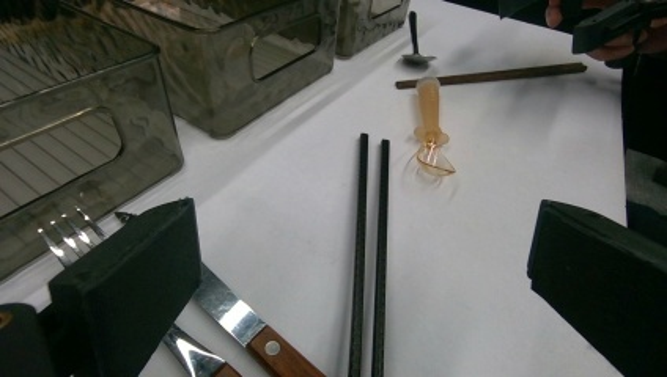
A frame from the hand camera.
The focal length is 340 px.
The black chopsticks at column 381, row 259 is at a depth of 18.2 centimetres.
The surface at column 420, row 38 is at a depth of 41.4 centimetres.
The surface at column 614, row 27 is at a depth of 24.6 centimetres.
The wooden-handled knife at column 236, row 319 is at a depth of 15.2 centimetres.
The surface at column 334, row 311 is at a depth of 16.5 centimetres.
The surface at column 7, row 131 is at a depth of 12.8 centimetres.
